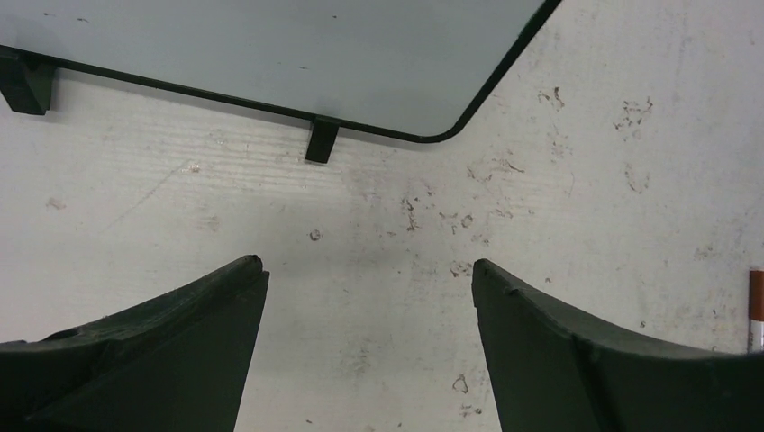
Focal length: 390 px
* **forward gap from the jaw tips along the tool axis to the marker near (757, 274):** 88 mm
* **the whiteboard near (383, 65) offset left or right of the gripper:** 6 mm right
* **the marker near (757, 274) left/right of gripper:** right
